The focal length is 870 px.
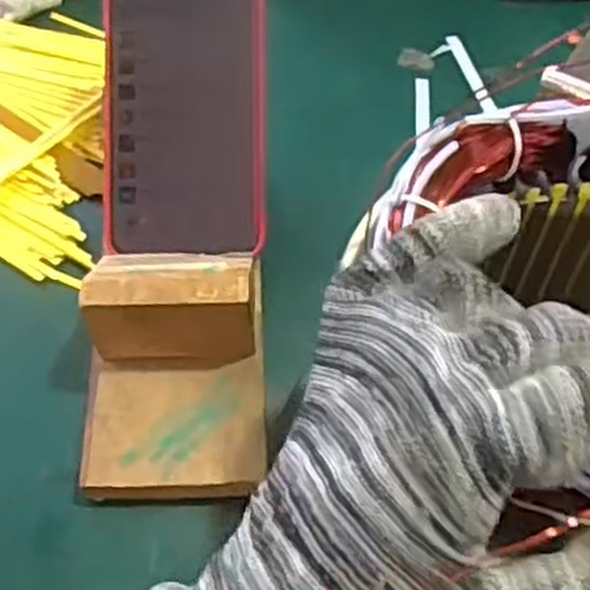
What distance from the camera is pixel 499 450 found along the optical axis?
0.186 metres

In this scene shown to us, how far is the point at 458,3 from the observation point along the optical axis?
0.588 metres

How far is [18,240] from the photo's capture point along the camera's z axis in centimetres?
46.3

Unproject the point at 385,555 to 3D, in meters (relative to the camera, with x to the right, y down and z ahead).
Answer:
(0.019, 0.057, 0.193)

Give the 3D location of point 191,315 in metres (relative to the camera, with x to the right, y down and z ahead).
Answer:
(-0.046, 0.009, 0.377)

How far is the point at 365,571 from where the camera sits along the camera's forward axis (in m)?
0.193

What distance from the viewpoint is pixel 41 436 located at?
400mm

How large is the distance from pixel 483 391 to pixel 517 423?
11 mm

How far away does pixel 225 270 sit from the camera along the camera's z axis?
0.385 meters

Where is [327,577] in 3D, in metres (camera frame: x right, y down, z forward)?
(0.007, 0.063, 0.196)

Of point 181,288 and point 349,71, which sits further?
point 349,71

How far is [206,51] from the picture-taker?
0.428 meters

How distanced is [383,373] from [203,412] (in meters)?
0.208

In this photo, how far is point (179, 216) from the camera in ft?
1.409

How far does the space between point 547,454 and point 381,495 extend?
0.117 feet

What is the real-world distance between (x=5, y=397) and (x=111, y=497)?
3.24 inches

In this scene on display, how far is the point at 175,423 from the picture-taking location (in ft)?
1.309

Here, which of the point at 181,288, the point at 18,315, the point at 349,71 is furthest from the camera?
the point at 349,71

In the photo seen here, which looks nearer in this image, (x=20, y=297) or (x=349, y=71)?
(x=20, y=297)

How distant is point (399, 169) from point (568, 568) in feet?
0.408

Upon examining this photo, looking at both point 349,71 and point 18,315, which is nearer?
point 18,315

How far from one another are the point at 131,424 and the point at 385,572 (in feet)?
0.730

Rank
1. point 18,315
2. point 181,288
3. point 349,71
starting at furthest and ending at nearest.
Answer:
point 349,71, point 18,315, point 181,288
